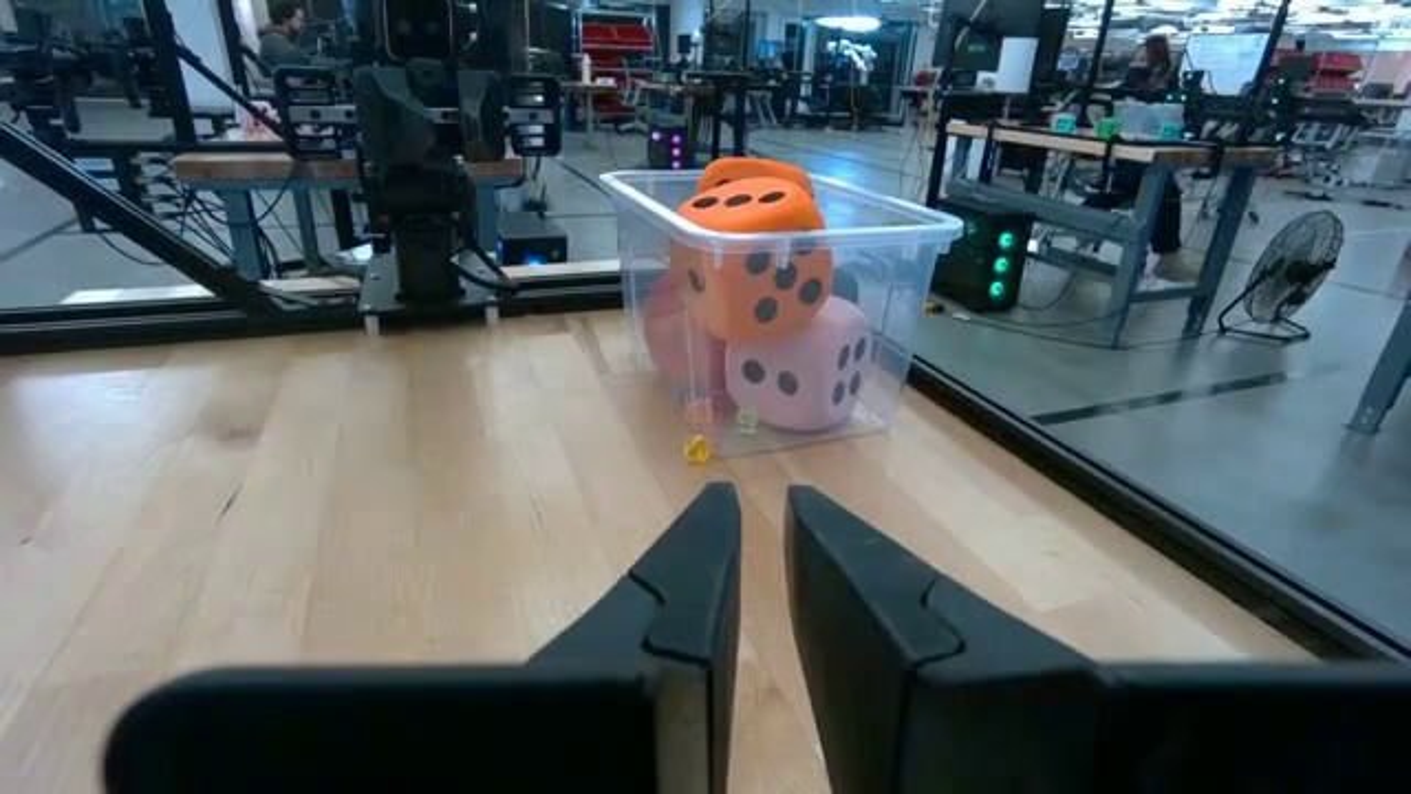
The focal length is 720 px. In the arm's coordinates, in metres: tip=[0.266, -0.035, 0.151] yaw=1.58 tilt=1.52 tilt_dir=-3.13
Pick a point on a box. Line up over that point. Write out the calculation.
Box: pixel (785, 387)
Going straight down, the gripper lands: below the image
Error right in the image ≈ 0.045 m
Error up in the image ≈ 0.342 m
Image right, in the arm's axes = (cos(yaw), sin(yaw)) = (cos(1.58), sin(1.58)) = (-0.009, 1.000)
Image up, in the arm's axes = (-sin(yaw), cos(yaw)) = (-1.000, -0.009)
Move = error right * image right + error up * image up = 0.045 * (-0.009, 1.000) + 0.342 * (-1.000, -0.009) = (-0.342, 0.042) m
Goal = tip + move = (0.266, -0.035) + (-0.342, 0.042) = (-0.076, 0.007) m
Distance to move = sqrt((-0.342)^2 + 0.042^2) = 0.345 m
Already lined up (within 0.02 m)? 0.345 >= 0.02, so no
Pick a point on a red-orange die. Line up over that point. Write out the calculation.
Red-orange die: pixel (757, 290)
Going straight down, the gripper lands: below the image
Error right in the image ≈ 0.021 m
Error up in the image ≈ 0.313 m
Image right, in the arm's axes = (cos(yaw), sin(yaw)) = (cos(1.58), sin(1.58)) = (-0.009, 1.000)
Image up, in the arm's axes = (-sin(yaw), cos(yaw)) = (-1.000, -0.009)
Move = error right * image right + error up * image up = 0.021 * (-0.009, 1.000) + 0.313 * (-1.000, -0.009) = (-0.313, 0.018) m
Goal = tip + move = (0.266, -0.035) + (-0.313, 0.018) = (-0.047, -0.017) m
Distance to move = sqrt((-0.313)^2 + 0.018^2) = 0.314 m
Already lined up (within 0.02 m)? 0.314 >= 0.02, so no
